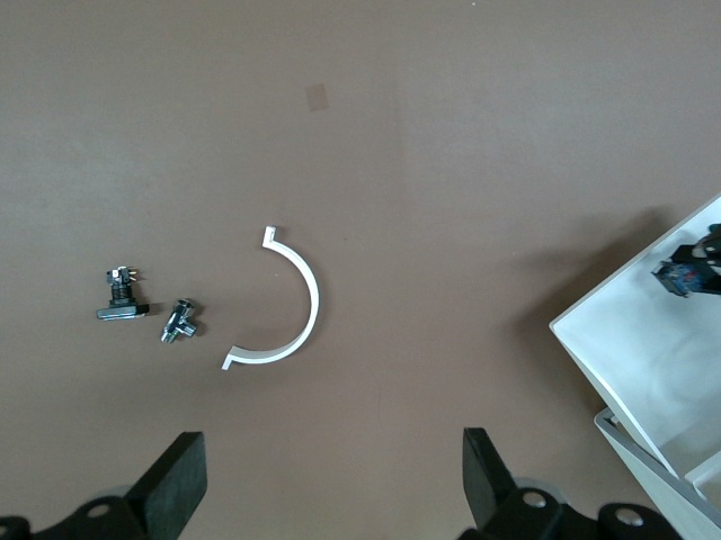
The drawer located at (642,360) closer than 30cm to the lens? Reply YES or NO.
NO
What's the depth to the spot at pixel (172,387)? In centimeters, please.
58.1cm
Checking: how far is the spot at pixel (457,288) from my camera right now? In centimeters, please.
56.8cm
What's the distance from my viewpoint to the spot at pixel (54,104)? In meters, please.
0.519m
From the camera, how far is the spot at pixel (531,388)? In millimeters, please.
593mm
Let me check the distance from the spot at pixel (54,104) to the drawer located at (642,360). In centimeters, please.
76.0cm
